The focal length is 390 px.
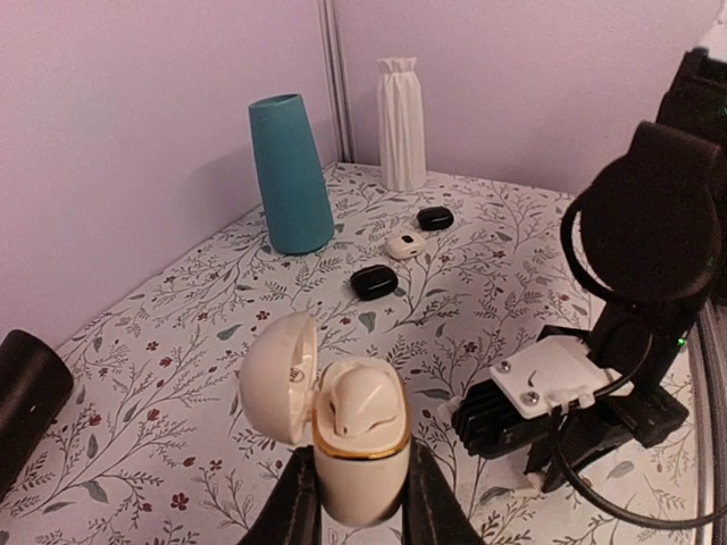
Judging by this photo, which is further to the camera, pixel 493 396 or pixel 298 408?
pixel 493 396

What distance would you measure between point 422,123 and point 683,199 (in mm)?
588

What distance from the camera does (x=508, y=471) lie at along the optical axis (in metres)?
0.253

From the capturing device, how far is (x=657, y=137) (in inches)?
4.38

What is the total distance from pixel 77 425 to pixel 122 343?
0.129 m

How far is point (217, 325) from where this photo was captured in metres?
0.434

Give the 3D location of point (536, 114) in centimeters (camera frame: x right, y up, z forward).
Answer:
(33.5, 29.0, 64.4)

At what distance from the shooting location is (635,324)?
0.170 meters

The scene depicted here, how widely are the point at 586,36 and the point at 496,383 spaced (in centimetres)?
66.0

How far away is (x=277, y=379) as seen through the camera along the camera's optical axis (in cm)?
7.3

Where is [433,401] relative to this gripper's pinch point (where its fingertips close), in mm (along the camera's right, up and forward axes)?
(63, -65, 227)

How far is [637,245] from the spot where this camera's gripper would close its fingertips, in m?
0.121

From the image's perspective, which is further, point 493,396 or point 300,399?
point 493,396

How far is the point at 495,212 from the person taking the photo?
0.599 metres

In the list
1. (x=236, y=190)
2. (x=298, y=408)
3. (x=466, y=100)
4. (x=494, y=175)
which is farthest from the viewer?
(x=494, y=175)

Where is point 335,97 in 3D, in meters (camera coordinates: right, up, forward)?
(-0.056, 0.391, 0.832)

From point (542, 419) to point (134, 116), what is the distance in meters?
0.575

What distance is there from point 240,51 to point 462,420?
66.1 centimetres

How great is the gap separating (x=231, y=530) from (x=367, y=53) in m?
0.850

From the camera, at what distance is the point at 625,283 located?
122 millimetres

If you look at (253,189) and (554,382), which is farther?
(253,189)

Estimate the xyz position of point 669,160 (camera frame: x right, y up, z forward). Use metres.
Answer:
(0.114, 0.039, 0.108)

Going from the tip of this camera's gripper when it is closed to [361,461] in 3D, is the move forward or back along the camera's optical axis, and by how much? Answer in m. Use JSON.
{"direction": "back", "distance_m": 0.024}

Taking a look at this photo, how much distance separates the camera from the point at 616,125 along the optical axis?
569mm

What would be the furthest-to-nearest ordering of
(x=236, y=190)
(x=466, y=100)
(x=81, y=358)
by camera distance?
1. (x=466, y=100)
2. (x=236, y=190)
3. (x=81, y=358)

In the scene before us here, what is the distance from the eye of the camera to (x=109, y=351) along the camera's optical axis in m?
0.406

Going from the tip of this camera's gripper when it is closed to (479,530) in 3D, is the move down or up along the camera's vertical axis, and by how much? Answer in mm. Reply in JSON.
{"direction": "down", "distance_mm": 131}
